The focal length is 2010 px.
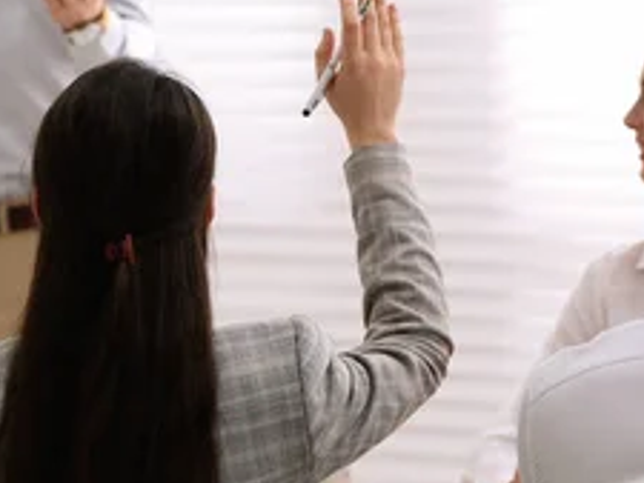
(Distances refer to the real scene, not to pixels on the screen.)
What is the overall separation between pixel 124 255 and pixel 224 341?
133 mm

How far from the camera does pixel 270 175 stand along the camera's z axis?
421 centimetres

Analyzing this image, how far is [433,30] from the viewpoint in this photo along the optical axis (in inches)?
162

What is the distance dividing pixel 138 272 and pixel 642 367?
1.45 ft

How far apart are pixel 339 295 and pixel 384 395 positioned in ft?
7.52

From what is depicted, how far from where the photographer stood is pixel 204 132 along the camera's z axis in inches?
71.0

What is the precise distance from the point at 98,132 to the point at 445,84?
95.1 inches

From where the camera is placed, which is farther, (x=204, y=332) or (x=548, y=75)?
(x=548, y=75)

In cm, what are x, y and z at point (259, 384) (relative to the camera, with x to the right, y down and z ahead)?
(-6, 13, 184)

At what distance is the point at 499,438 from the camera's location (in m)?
2.77

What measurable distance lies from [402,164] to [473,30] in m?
2.05

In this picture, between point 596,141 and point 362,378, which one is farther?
point 596,141

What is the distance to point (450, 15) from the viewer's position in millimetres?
4119

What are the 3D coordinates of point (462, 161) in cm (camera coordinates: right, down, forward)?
(29, -16, 416)

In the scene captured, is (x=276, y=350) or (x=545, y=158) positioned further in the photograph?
(x=545, y=158)

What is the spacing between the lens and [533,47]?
4100mm

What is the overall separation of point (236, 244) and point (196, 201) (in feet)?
7.94

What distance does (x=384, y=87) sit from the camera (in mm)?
2118

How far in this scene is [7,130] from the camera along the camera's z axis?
3787mm

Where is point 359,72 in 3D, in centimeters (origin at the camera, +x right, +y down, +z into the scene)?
(4, -18, 211)

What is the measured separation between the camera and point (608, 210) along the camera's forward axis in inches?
162
